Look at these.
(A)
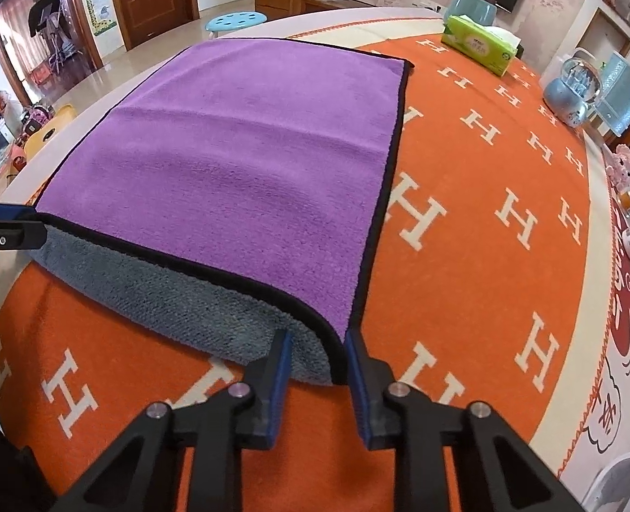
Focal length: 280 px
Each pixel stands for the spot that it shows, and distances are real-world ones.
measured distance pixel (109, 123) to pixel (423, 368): 33.5 cm.
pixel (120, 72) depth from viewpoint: 24.6 cm.
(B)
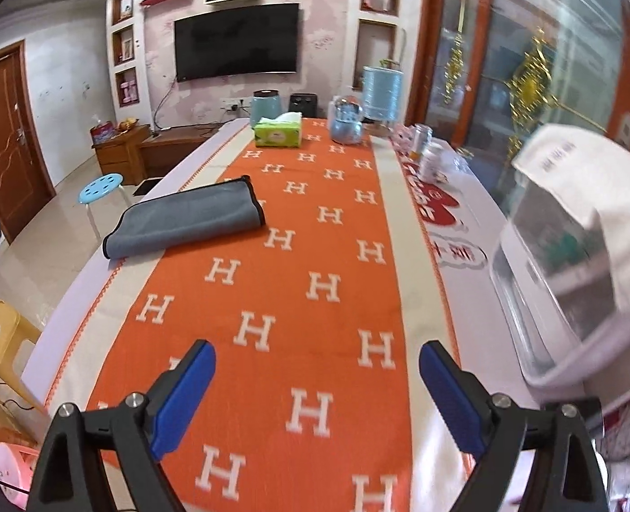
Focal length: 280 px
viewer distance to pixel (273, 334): 31.6 cm.
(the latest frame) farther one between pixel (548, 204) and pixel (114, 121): Pixel (114, 121).
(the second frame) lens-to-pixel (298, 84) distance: 198.0 cm.
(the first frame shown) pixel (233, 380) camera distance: 12.7 cm.
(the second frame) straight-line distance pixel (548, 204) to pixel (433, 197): 32.4 cm.
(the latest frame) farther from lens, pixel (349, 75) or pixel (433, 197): Pixel (349, 75).
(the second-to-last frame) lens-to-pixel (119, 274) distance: 12.5 cm.
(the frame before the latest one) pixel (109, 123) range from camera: 19.2 cm.
